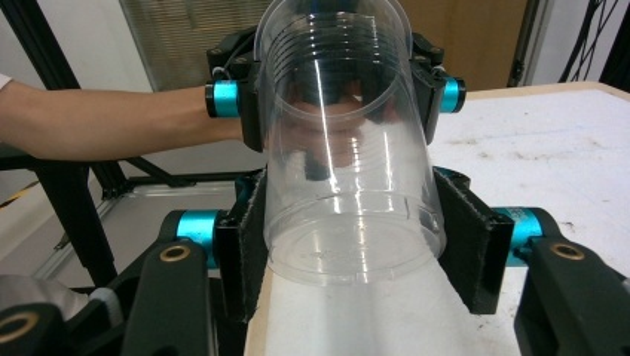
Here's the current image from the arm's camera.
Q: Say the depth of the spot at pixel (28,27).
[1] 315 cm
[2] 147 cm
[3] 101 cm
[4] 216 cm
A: [3]
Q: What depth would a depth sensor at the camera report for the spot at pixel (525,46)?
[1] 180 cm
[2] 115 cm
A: [1]
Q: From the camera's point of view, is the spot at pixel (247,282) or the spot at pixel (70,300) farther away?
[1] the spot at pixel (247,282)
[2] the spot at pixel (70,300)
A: [2]
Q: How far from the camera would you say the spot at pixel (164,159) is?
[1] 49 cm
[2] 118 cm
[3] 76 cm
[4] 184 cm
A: [4]
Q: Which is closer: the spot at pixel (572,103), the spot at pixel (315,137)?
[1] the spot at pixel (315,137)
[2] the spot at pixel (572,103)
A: [1]
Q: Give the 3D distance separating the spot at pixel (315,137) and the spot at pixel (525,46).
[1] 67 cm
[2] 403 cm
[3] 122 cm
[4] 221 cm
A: [4]
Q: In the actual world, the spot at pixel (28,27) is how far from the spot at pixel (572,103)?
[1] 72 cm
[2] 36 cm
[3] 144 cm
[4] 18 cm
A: [3]
